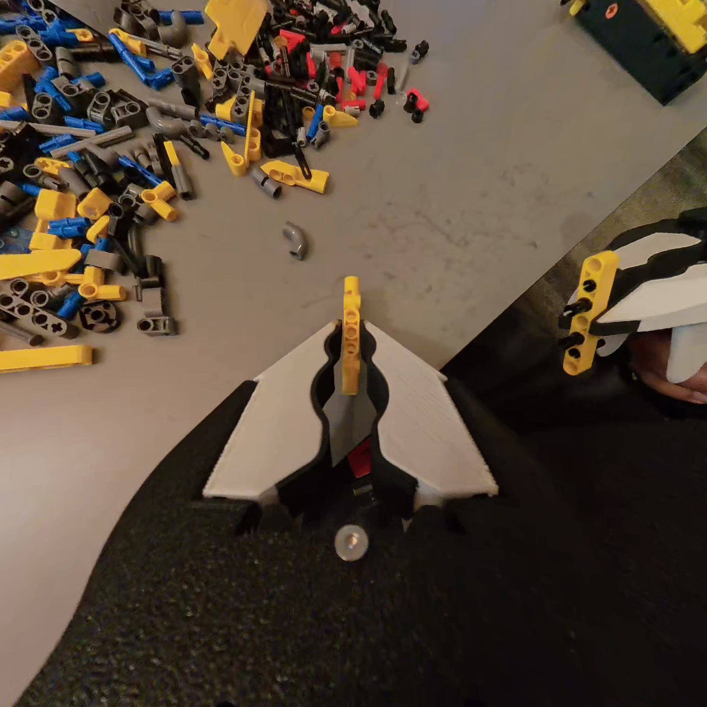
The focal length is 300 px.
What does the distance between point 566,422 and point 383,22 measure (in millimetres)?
359

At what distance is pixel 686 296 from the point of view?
0.114 meters

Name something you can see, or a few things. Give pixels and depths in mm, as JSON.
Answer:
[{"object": "grey table", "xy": [440, 199], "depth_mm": 191}]

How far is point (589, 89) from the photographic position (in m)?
0.235

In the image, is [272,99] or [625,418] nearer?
[272,99]

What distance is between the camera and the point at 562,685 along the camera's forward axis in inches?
1.49

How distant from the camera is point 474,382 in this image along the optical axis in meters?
0.303

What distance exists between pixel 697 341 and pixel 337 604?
0.186 metres

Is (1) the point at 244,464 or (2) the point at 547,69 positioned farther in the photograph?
(2) the point at 547,69

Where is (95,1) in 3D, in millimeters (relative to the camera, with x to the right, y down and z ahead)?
(-137, -187, 157)

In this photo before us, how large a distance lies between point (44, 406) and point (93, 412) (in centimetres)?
2.0

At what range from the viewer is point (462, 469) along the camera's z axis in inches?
2.70

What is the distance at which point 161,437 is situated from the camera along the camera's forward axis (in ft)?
0.455

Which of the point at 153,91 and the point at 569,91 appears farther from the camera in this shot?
the point at 569,91

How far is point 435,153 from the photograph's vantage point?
0.648 feet

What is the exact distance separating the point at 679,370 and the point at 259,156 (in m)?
0.244

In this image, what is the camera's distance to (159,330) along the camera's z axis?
0.465ft

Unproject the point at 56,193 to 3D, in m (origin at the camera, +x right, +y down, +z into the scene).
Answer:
(-0.142, -0.076, 0.142)
